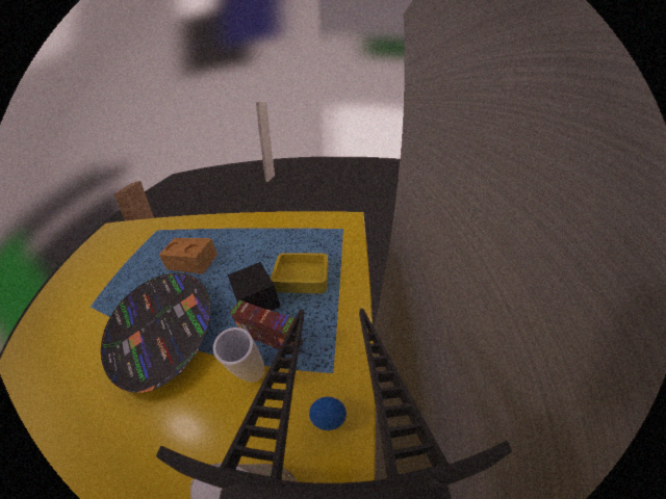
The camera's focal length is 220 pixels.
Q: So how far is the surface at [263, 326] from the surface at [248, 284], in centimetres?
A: 9.1 cm
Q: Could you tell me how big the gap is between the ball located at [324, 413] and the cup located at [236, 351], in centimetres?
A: 7.8 cm
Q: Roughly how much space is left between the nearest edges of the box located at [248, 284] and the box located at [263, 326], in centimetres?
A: 0.8 cm
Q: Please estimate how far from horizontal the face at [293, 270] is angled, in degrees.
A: 0°
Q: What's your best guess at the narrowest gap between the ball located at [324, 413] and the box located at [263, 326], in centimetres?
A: 7.9 cm
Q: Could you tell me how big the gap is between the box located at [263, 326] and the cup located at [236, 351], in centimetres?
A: 2.2 cm
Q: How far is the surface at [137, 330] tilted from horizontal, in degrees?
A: 0°
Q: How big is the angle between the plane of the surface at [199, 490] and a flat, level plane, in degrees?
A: 0°
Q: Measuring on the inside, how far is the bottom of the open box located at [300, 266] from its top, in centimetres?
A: 2.1 cm
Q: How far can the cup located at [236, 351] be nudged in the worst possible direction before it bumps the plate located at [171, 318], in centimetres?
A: 5.9 cm
